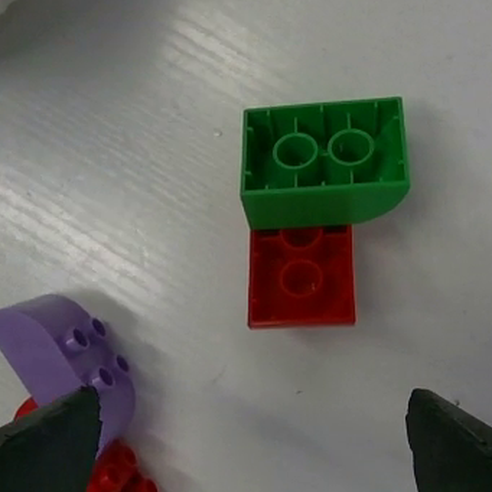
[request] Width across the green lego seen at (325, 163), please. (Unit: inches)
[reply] 1.8in
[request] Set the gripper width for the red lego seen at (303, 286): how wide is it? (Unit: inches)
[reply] 1.2in
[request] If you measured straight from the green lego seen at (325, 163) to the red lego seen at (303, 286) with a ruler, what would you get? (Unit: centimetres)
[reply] 3.7cm
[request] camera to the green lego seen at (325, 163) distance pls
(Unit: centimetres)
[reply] 16.6cm
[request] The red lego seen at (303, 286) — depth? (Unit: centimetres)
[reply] 17.6cm
